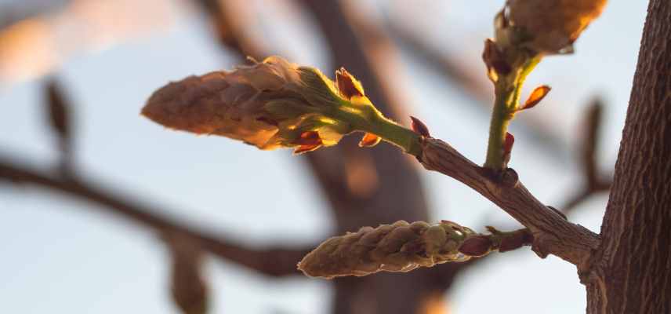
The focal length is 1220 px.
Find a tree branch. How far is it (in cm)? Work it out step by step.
Position in the image: (513, 203)
Opposite edges: (422, 142), (589, 253)
Size in the image = √((589 − 422)² + (253 − 142)²) = 201 px
Real size ≈ 3.5 cm
Distance = focal length × real size / size in the image = 1220 × 3.5 / 201 = 21.2 cm
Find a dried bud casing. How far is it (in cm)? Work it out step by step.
Position in the image: (258, 105)
Opposite edges: (146, 104), (371, 105)
Size in the image = √((371 − 146)² + (105 − 104)²) = 225 px
Real size ≈ 4.0 cm
Distance = focal length × real size / size in the image = 1220 × 4.0 / 225 = 21.7 cm
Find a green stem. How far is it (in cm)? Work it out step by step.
Position in the image: (505, 111)
Opposite edges: (487, 167), (526, 58)
Size in the image = √((526 − 487)² + (167 − 58)²) = 116 px
Real size ≈ 2.0 cm
Distance = focal length × real size / size in the image = 1220 × 2.0 / 116 = 21.0 cm
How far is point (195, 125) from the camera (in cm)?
21.6
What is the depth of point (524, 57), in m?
0.203
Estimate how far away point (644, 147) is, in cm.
21.0
